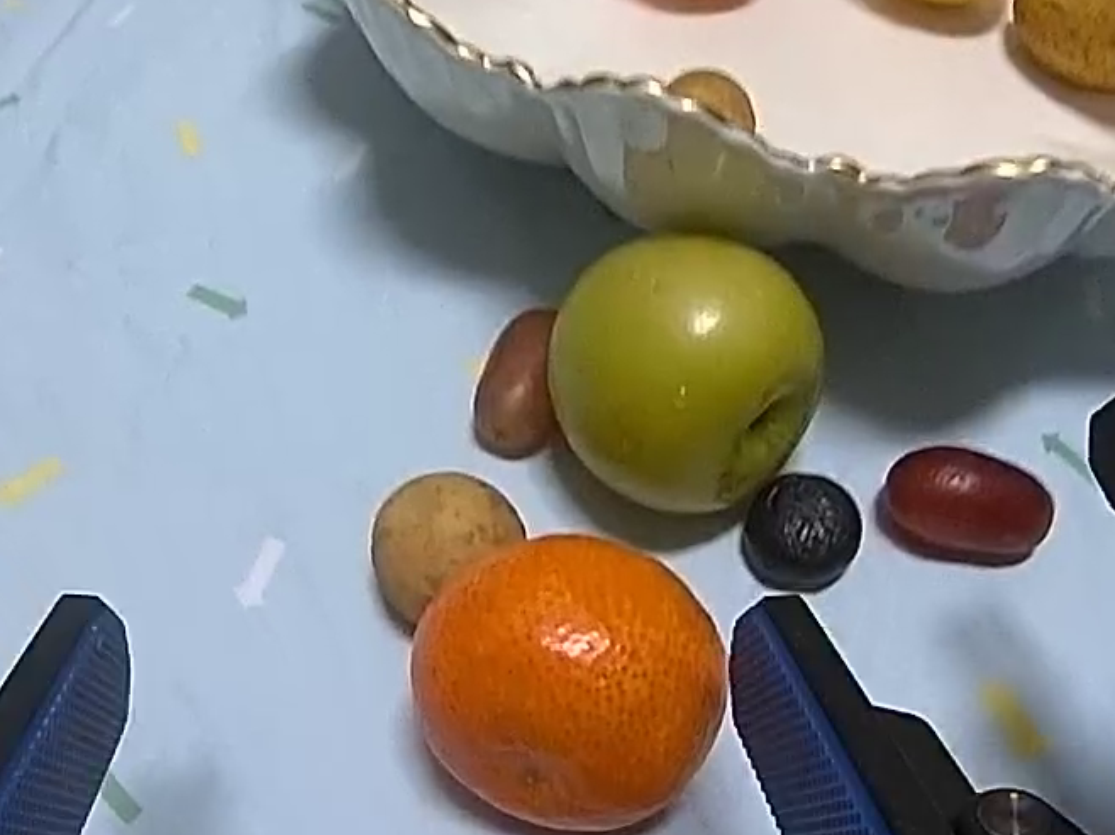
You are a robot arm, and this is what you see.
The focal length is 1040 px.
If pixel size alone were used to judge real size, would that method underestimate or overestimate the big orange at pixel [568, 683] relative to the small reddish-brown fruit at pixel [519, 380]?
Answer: overestimate
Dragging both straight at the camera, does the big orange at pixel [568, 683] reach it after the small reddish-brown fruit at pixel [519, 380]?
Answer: no
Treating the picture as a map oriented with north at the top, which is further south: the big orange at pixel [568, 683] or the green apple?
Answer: the big orange
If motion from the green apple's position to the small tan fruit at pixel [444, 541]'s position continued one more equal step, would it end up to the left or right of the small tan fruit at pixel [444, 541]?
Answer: left
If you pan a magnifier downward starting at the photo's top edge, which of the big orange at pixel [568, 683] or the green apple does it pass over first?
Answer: the green apple
